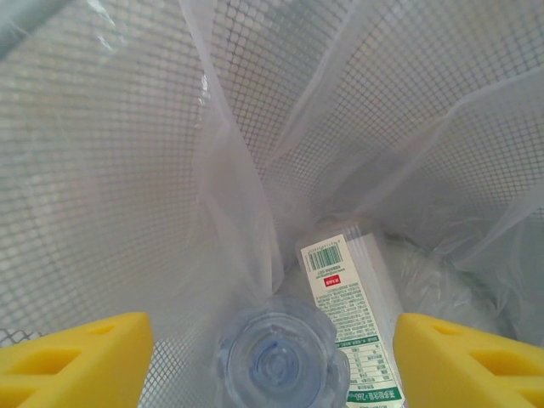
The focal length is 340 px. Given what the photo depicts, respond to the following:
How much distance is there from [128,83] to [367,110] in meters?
0.098

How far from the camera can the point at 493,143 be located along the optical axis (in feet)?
0.482

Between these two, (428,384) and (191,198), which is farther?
(191,198)

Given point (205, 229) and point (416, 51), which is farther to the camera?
point (205, 229)

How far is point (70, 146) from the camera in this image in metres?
0.102

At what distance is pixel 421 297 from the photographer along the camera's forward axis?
0.278 metres

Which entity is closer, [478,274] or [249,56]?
[249,56]

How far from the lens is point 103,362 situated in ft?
0.225

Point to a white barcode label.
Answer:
(344,310)

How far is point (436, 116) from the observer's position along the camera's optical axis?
150 millimetres

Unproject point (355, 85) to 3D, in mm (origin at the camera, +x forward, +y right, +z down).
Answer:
(133, 35, -48)

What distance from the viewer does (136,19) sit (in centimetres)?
9.2

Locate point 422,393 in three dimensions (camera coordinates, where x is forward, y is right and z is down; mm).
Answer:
(79, 37, 45)

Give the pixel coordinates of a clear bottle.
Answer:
(276, 366)

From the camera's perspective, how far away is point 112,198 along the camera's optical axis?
11.9 centimetres

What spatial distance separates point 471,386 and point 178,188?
11.4cm

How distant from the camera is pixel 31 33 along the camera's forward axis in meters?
0.082

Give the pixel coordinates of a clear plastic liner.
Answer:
[247, 205]

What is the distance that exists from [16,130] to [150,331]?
6.6 cm

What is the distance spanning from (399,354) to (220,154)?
9.3cm
